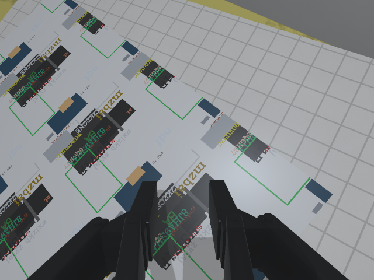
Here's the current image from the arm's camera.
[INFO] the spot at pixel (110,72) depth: 7.7 in
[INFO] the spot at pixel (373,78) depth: 6.0 in
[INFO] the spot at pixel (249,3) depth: 25.1 in
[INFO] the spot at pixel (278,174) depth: 5.8 in
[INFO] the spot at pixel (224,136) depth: 6.3 in
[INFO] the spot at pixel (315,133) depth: 5.9 in
